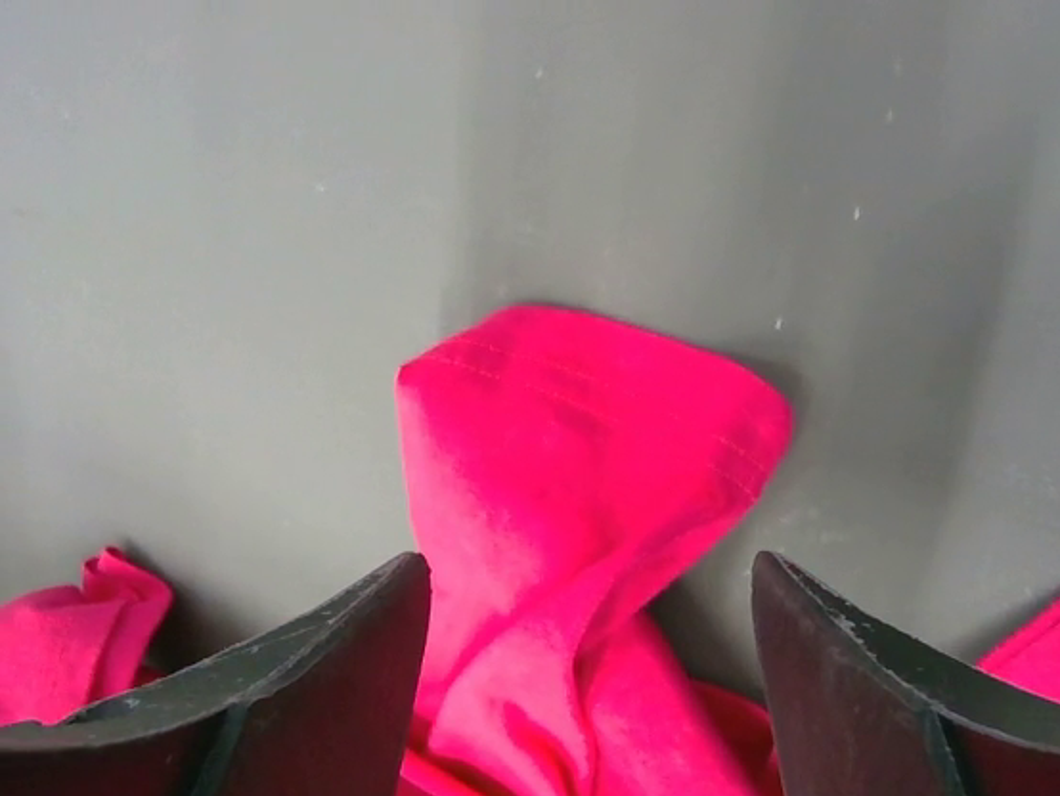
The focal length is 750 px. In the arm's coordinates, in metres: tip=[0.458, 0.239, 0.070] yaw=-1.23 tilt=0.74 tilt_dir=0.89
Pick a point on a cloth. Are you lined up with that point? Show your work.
Cloth: at (69, 641)
Spot straight below the gripper: (634, 531)
Gap right in the image ≈ -0.210 m
Gap up in the image ≈ -0.073 m
Image right, in the arm's axes = (cos(yaw), sin(yaw)) = (cos(-1.23), sin(-1.23)) = (0.334, -0.942)
Image up, in the arm's axes = (-sin(yaw), cos(yaw)) = (0.942, 0.334)
Move = gap right × image right + gap up × image up = -0.210 × (0.334, -0.942) + (-0.073) × (0.942, 0.334) = (-0.139, 0.173) m
Target = tip + move = (0.458, 0.239) + (-0.139, 0.173) = (0.319, 0.412) m
Length of the move = √((-0.139)² + 0.173²) = 0.222 m
Lined up (within 0.02 m)? 0.222 ≥ 0.02, so no
